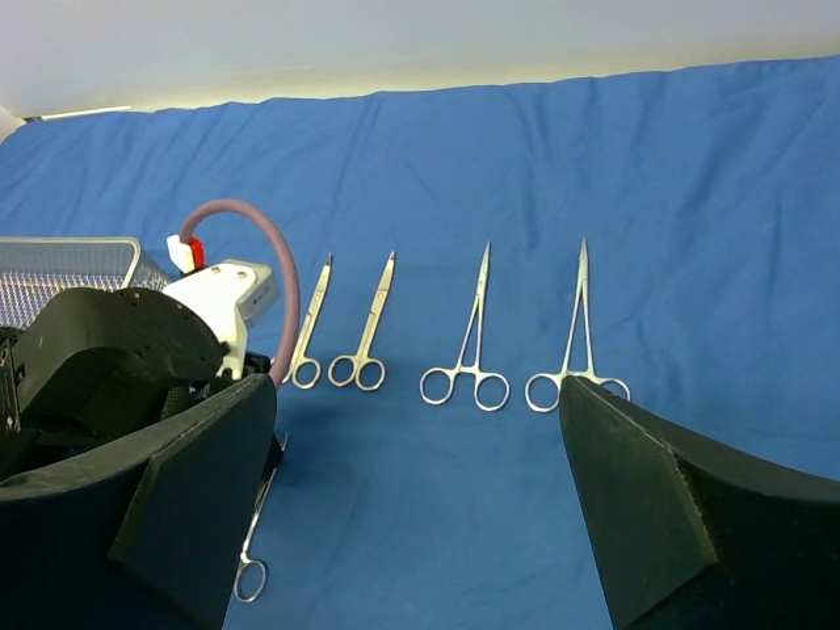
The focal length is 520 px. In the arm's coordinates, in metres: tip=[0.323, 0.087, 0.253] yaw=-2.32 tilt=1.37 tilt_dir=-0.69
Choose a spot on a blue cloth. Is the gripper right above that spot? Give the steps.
Blue cloth: pixel (415, 515)
Spot straight below the gripper: (506, 503)
Error right in the picture: about -0.067 m
Error up in the picture: about -0.006 m
Picture right, in the arm's axes = (cos(yaw), sin(yaw)) = (cos(-2.32), sin(-2.32)) = (-0.681, -0.732)
Picture up, in the arm's axes = (-sin(yaw), cos(yaw)) = (0.732, -0.681)
Move = error right * picture right + error up * picture up = -0.067 * (-0.681, -0.732) + (-0.006) * (0.732, -0.681) = (0.041, 0.053) m
Goal = tip + move = (0.323, 0.087) + (0.041, 0.053) = (0.364, 0.140) m
Distance to move = sqrt(0.041^2 + 0.053^2) = 0.067 m
Lined up (within 0.02 m)? 0.067 >= 0.02, so no
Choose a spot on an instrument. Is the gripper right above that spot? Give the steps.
Instrument: pixel (482, 377)
Spot straight below the gripper: (506, 503)
Error right in the picture: about -0.011 m
Error up in the picture: about 0.096 m
Picture right, in the arm's axes = (cos(yaw), sin(yaw)) = (cos(-2.32), sin(-2.32)) = (-0.681, -0.732)
Picture up, in the arm's axes = (-sin(yaw), cos(yaw)) = (0.732, -0.681)
Move = error right * picture right + error up * picture up = -0.011 * (-0.681, -0.732) + 0.096 * (0.732, -0.681) = (0.078, -0.057) m
Goal = tip + move = (0.323, 0.087) + (0.078, -0.057) = (0.401, 0.030) m
Distance to move = sqrt(0.078^2 + (-0.057)^2) = 0.097 m
Lined up (within 0.02 m)? 0.097 >= 0.02, so no
